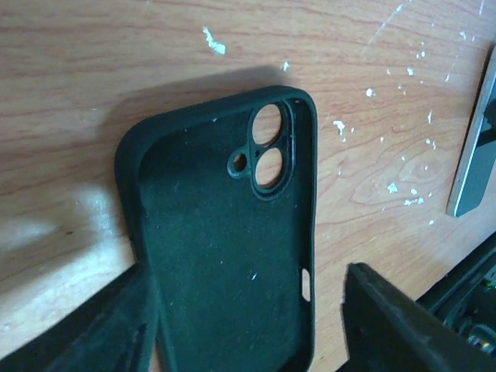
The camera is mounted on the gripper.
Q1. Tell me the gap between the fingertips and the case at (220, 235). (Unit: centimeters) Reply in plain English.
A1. The distance separating the case at (220, 235) from the fingertips is 3.7 centimeters.

